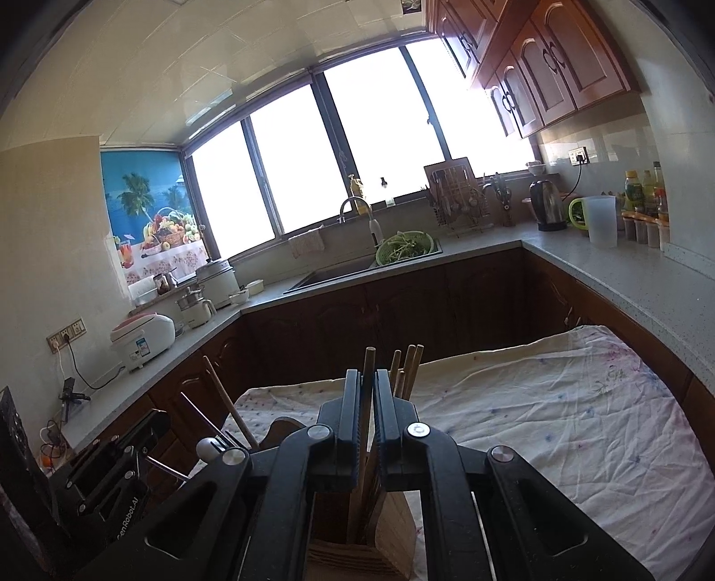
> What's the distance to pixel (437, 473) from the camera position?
2.3 inches
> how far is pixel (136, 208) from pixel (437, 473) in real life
85.8 inches
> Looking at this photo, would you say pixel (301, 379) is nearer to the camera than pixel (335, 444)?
nope
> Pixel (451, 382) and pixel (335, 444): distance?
15.4 inches
